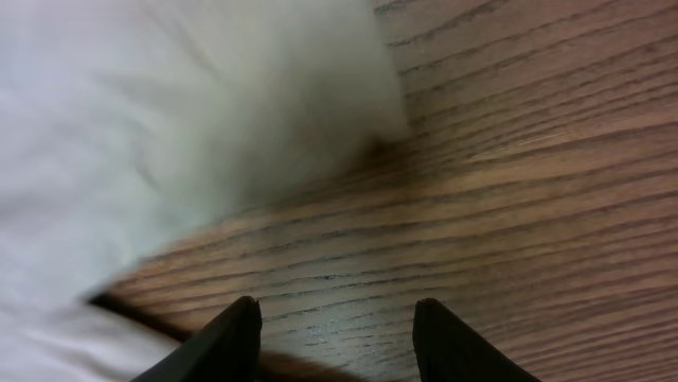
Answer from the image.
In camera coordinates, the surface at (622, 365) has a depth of 14.7 cm.
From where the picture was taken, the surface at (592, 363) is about 14.7 cm away.
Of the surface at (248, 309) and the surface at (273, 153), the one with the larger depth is the surface at (273, 153).
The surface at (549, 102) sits 12.2 cm from the camera.
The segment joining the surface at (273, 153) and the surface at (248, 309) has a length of 6.0 cm.
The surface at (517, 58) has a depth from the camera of 11.8 cm.
